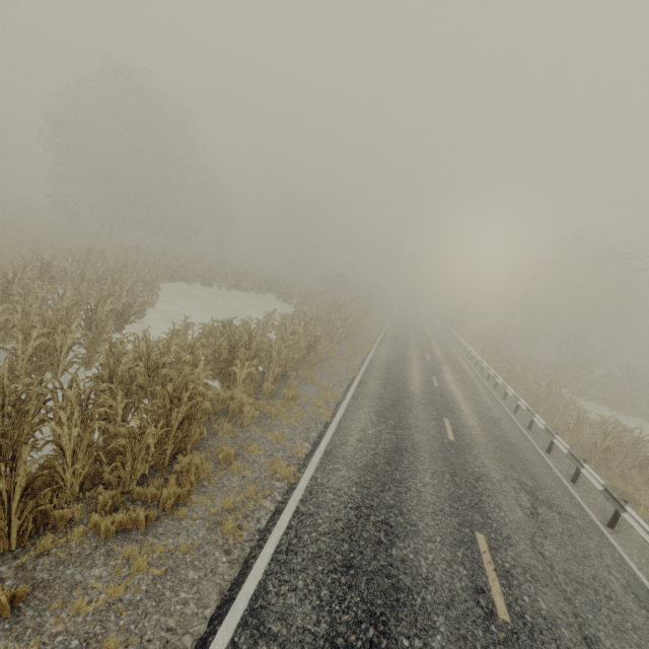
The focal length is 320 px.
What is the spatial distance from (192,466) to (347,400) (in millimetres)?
6595

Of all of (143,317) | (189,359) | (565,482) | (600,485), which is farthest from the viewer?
(143,317)

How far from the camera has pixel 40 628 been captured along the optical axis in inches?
138

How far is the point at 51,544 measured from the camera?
4301 millimetres

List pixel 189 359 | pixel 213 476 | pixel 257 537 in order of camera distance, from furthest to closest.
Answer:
pixel 189 359, pixel 213 476, pixel 257 537

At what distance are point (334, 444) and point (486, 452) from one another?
5340mm

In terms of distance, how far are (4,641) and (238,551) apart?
259 cm

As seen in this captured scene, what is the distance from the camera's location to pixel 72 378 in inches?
245

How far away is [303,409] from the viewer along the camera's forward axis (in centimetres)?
1027

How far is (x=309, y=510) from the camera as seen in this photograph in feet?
19.7

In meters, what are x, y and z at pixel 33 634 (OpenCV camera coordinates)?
(-3.10, 3.30, 3.46)

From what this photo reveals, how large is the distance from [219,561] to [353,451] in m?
4.20

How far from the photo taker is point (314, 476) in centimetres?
701

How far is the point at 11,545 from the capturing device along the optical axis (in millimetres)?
4164

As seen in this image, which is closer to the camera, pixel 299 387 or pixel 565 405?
pixel 299 387

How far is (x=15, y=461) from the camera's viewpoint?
4152 millimetres

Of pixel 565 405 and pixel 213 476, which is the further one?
pixel 565 405

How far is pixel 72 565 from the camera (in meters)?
4.19

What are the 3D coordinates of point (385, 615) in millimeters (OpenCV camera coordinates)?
(842, 3987, 4453)

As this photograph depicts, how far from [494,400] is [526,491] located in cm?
903

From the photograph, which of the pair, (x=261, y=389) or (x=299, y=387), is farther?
(x=299, y=387)
